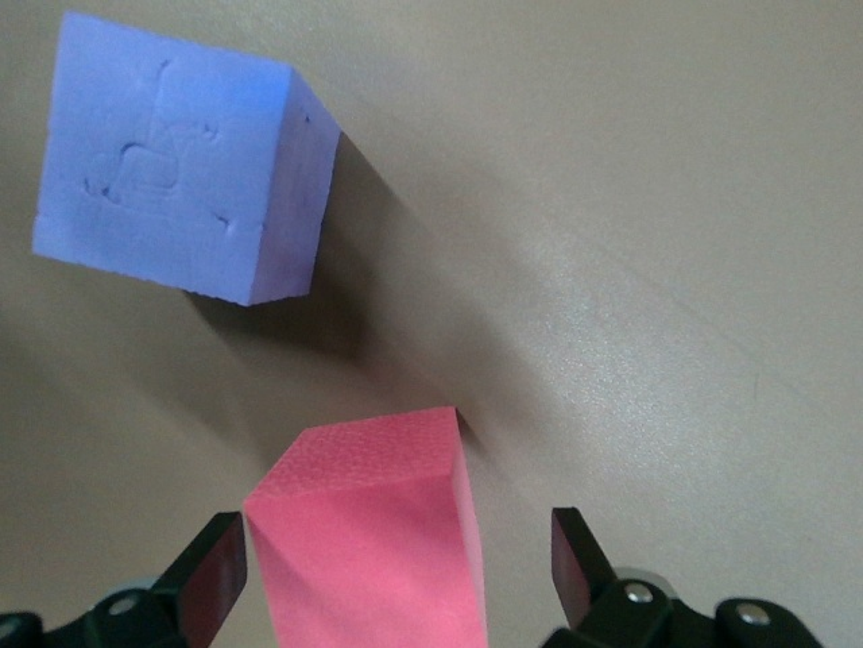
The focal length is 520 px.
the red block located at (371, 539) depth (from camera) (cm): 13.4
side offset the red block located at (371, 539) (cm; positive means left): 0.6
